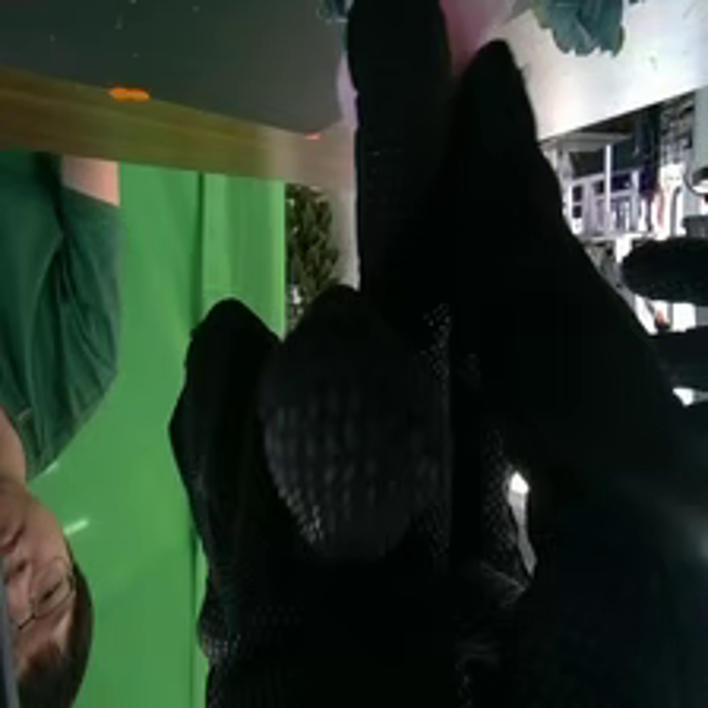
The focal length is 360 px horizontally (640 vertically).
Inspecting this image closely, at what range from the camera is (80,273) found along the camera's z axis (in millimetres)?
595
